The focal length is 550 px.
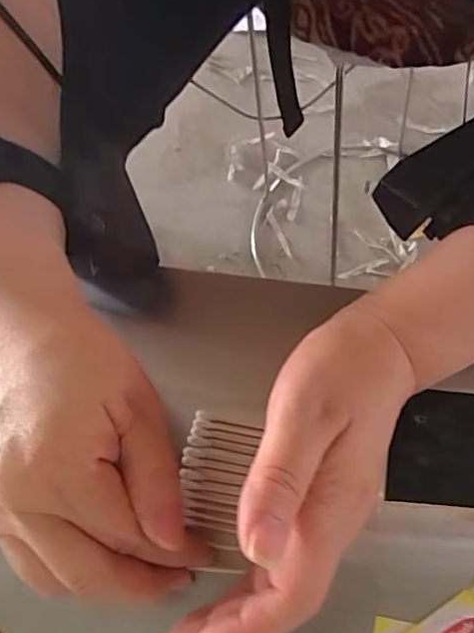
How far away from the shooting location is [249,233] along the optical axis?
90.8cm

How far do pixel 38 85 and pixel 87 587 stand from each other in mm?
242

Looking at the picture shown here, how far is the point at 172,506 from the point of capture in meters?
0.224

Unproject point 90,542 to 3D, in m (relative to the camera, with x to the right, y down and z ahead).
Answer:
(-0.058, 0.090, 0.220)

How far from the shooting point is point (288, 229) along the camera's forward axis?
90.6 centimetres

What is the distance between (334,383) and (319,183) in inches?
30.26

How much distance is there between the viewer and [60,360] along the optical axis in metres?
0.234

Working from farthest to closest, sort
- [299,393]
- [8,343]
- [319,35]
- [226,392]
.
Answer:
[319,35], [226,392], [8,343], [299,393]

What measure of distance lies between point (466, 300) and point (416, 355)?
1.25 inches

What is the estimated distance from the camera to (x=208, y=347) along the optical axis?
0.344 m

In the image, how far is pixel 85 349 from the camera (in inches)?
9.52

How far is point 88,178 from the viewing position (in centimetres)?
31.4

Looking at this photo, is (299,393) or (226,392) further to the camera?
(226,392)

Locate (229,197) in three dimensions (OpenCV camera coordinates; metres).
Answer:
(-0.005, -0.180, 0.957)

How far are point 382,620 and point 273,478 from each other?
107 millimetres

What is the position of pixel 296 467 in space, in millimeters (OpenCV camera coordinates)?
(20, 52, 185)

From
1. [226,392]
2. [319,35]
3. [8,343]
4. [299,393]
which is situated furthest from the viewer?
[319,35]

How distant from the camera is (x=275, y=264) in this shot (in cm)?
87.2

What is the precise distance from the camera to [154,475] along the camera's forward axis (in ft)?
0.738

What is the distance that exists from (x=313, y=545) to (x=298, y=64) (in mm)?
968

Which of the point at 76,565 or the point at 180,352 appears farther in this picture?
the point at 180,352

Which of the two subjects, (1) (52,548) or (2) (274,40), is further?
(2) (274,40)

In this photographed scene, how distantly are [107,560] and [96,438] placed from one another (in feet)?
0.163
